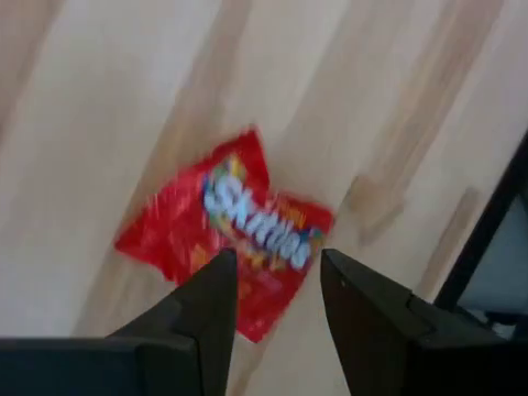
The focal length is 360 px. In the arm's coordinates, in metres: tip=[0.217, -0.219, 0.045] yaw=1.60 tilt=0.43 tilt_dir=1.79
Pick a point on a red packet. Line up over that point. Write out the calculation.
Red packet: at (217, 210)
Going straight down, the gripper lands at: (239, 229)
Error right in the picture ~ -0.008 m
Error up in the picture ~ 0.008 m
Picture right, in the arm's axes = (cos(yaw), sin(yaw)) = (cos(1.60), sin(1.60)) = (-0.029, 1.000)
Picture up, in the arm's axes = (-sin(yaw), cos(yaw)) = (-1.000, -0.029)
Move = error right * picture right + error up * picture up = -0.008 * (-0.029, 1.000) + 0.008 * (-1.000, -0.029) = (-0.008, -0.008) m
New position = tip + move = (0.217, -0.219) + (-0.008, -0.008) = (0.209, -0.227) m
Length of the move = sqrt((-0.008)**2 + (-0.008)**2) = 0.011 m
Lined up before the move (within 0.02 m)? 0.011 < 0.02, so yes
